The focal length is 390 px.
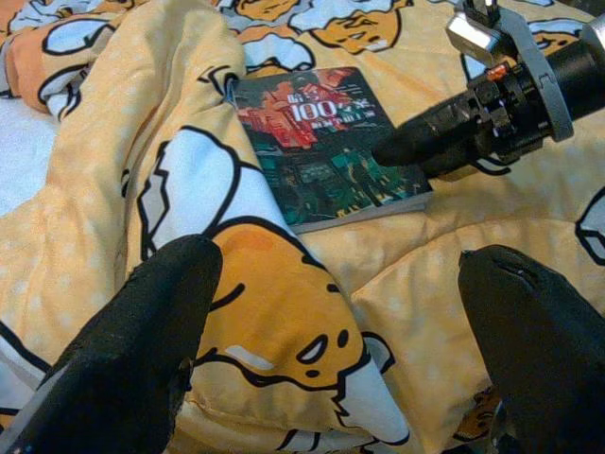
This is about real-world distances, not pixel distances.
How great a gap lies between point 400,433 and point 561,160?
0.876 feet

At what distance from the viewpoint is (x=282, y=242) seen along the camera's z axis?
270 mm

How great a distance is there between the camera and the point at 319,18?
0.547 m

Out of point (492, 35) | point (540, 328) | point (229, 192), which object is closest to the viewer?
point (540, 328)

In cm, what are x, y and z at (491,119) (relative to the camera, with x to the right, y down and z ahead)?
(12.0, -7.1, 25.0)

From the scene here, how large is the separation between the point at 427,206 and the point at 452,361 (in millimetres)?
125

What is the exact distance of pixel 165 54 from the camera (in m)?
0.397

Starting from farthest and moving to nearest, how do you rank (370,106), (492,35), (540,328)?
(370,106)
(492,35)
(540,328)

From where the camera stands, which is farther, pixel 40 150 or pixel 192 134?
pixel 40 150

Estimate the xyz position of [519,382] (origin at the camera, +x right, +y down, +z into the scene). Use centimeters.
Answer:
(4.2, 3.0, 7.6)

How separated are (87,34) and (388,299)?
1.428 feet

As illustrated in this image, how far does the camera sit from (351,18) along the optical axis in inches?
21.05

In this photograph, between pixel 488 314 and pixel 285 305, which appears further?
pixel 285 305

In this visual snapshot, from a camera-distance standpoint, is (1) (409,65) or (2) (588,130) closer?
(2) (588,130)

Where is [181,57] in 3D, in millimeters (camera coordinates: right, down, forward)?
(-132, -181, 407)

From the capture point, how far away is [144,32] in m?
0.398

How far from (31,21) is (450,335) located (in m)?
0.865

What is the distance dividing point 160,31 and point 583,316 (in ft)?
1.495

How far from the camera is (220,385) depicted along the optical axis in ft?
0.960

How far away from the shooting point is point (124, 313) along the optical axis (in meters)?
0.065

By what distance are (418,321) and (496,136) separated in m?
0.145

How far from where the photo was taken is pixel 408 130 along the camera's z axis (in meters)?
0.286

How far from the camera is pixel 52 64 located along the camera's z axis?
43.6 cm
